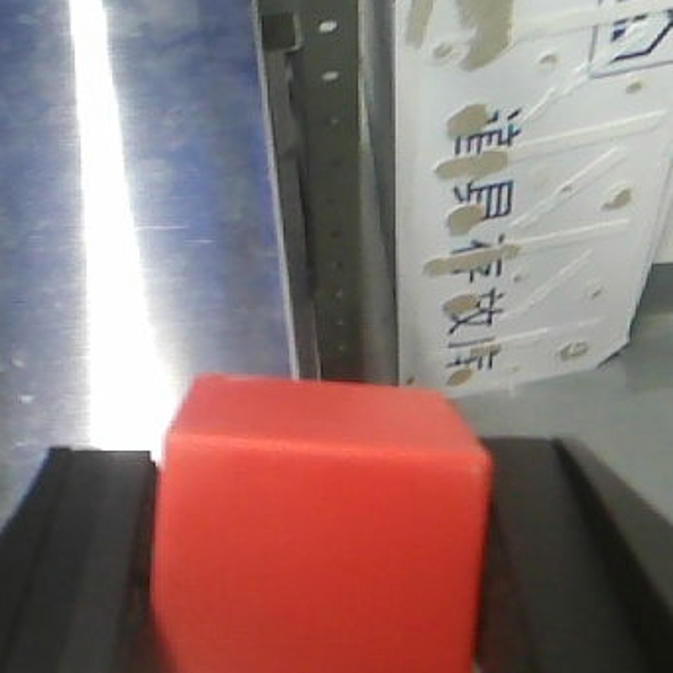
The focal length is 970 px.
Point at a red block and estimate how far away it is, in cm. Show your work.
Location: (321, 528)
Endpoints: (155, 559), (479, 578)
Apparent size = √((479 − 155)² + (578 − 559)²) = 325 px
Real size ≈ 3.2 cm
Depth = focal length × real size / apparent size = 970 × 3.2 / 325 = 9.6 cm
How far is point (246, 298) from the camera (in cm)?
36.1
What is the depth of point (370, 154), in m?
1.020
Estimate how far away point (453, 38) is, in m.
0.818
